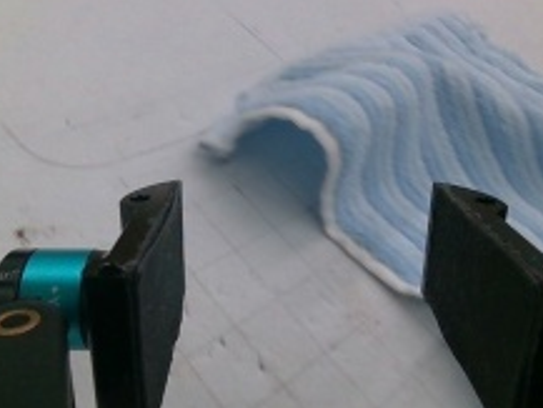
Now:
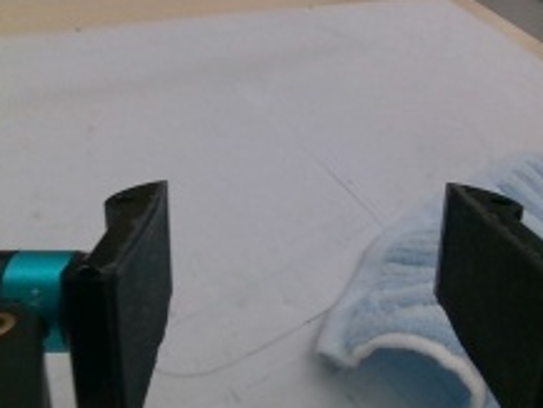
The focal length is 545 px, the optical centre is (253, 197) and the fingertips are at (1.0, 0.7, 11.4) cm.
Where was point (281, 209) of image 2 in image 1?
[186, 48]
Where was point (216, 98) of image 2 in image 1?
out of view
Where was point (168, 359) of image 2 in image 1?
[63, 156]
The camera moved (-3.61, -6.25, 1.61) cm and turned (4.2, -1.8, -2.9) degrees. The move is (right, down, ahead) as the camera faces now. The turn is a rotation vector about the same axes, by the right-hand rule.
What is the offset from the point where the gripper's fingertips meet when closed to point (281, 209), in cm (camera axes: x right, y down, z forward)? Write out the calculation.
Same point in image 1: (186, 48)
Lens distortion: small
Corrected for the turn = (186, 48) rotated by (-4.2, 1.8, 2.9) degrees = (211, 88)
Disparity in y = 88 - 209 = -121 px
Pixels from centre = 88 - 197 = -109 px
Depth = (focal length × move down - pixels from centre × move ahead) / disparity = (545 × (-6.25) - (-109) × 1.61) / (-121) = (-3406.25 - (-175.49)) / (-121) = -3230.76 / (-121) = 26.7 cm
Right of the camera = (x - centre x) × depth / focal length = (281 - 253) × 26.7 / 545 = 1.4 cm
Down from the camera = (y - centre y) × depth / focal length = (209 - 197) × 26.7 / 545 = 0.6 cm
From the fingertips = (right, down, depth) - fingertips = (1.4, 0.6, 26.7) - (1.0, 0.7, 11.4) = (0.4, -0.1, 15.3) cm
Between the fingers? no
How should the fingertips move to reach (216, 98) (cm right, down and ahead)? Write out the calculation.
Same point in image 1: out of view, so can't triangulate
Depth ≈ 31.8 cm
Right of the camera = (x - centre x) × depth / focal length = (216 - 253) × 31.8 / 545 = -2.2 cm
Down from the camera = (y - centre y) × depth / focal length = (98 - 197) × 31.8 / 545 = -5.8 cm
From the fingertips = (right, down, depth) - fingertips = (-2.2, -5.8, 31.8) - (1.0, 0.7, 11.4) = (-3.2, -6.5, 20.4) cm
Between the fingers? no
